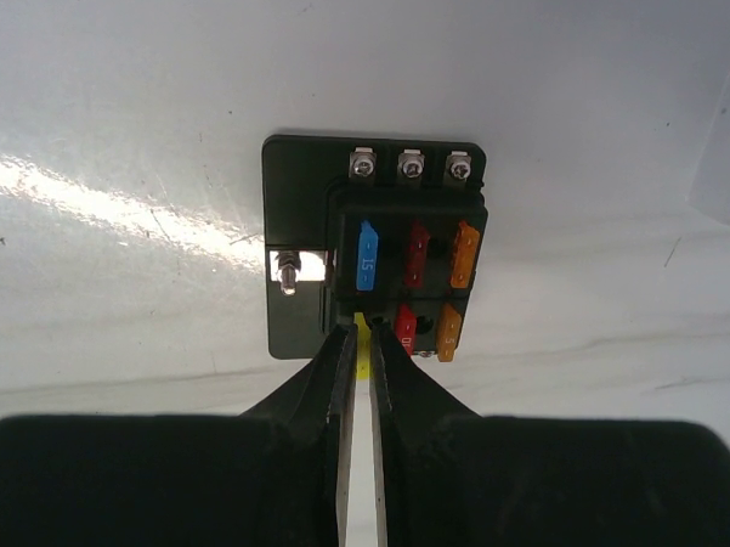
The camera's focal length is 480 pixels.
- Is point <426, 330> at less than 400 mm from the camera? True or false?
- True.
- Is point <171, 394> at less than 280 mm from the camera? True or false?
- True.
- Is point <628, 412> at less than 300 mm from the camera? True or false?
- True.
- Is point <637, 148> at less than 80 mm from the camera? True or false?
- False.
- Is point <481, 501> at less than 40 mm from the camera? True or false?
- True.
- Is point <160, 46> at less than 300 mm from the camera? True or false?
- True.
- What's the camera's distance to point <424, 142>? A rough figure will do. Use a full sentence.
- Point <424, 142> lies at roughly 147 mm from the camera.
